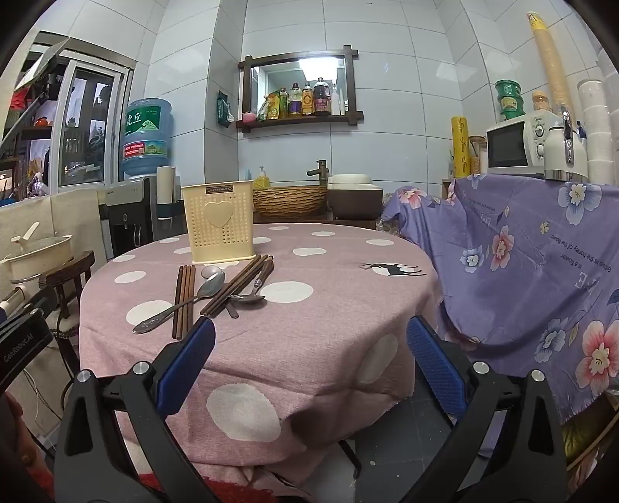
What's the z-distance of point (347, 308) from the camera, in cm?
About 26.5 centimetres

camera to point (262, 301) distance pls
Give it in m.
About 0.288 metres

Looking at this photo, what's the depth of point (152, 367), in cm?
About 6.0 centimetres

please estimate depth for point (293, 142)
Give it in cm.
About 133.8 centimetres

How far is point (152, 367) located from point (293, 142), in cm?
About 145.2 centimetres

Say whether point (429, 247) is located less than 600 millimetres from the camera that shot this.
No

